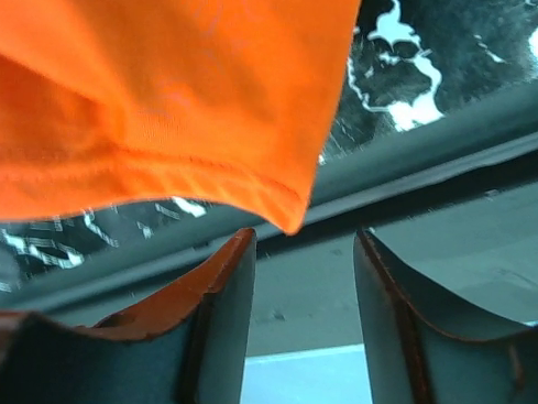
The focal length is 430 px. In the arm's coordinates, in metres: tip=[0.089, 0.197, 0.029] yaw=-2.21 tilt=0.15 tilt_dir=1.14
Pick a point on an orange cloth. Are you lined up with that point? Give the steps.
Orange cloth: pixel (142, 56)
Going straight down, the gripper lands at: (307, 218)
Offset right in the image ≈ -0.042 m
Offset up in the image ≈ 0.065 m
Image right, in the arm's axes = (cos(yaw), sin(yaw)) = (cos(-2.21), sin(-2.21)) = (-0.597, -0.803)
Image up, in the arm's axes = (-sin(yaw), cos(yaw)) = (0.803, -0.597)
Move = offset right × image right + offset up × image up = -0.042 × (-0.597, -0.803) + 0.065 × (0.803, -0.597) = (0.077, -0.005) m
Target = tip + move = (0.089, 0.197) + (0.077, -0.005) = (0.166, 0.192) m
Distance to move = √(0.077² + (-0.005)²) = 0.077 m
Lined up (within 0.02 m)? 0.077 ≥ 0.02, so no
